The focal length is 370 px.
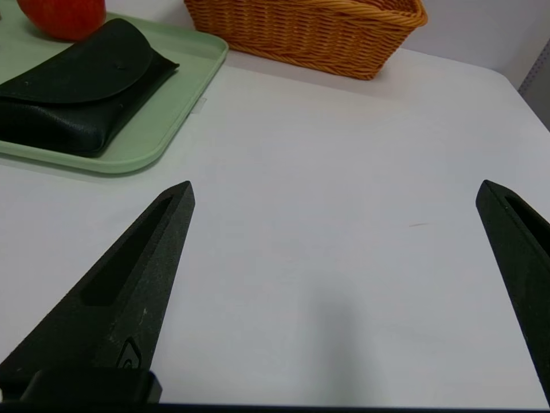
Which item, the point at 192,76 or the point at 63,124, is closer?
the point at 63,124

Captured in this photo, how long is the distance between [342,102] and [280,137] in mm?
113

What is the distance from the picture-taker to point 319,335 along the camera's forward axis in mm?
197

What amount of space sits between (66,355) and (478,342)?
21.6 centimetres

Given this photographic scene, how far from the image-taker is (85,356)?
2.50 inches

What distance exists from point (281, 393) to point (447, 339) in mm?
102

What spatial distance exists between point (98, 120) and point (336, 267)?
19.5 centimetres

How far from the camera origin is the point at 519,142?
1.322 feet

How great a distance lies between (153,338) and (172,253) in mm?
23

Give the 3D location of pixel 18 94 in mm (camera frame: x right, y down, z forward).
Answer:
(-165, -72, 251)

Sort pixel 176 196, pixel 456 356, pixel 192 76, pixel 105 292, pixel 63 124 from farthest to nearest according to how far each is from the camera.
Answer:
pixel 192 76 → pixel 63 124 → pixel 456 356 → pixel 176 196 → pixel 105 292

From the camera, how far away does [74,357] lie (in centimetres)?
6.4

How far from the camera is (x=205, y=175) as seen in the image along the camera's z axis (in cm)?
28.0

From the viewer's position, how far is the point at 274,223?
0.831 ft

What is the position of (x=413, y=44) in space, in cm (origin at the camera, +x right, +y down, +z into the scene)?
(22.0, -25.6, 57.3)

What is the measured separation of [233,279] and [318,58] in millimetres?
324

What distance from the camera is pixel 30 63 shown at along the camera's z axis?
1.172ft

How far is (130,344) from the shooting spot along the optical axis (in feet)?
0.250

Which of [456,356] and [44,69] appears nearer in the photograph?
[456,356]

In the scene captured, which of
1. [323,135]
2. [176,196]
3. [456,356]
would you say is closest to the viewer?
[176,196]

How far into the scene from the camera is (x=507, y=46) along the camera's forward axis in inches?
21.69

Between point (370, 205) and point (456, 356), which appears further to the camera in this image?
point (370, 205)

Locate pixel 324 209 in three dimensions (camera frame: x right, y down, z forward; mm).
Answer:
(37, 2, 271)
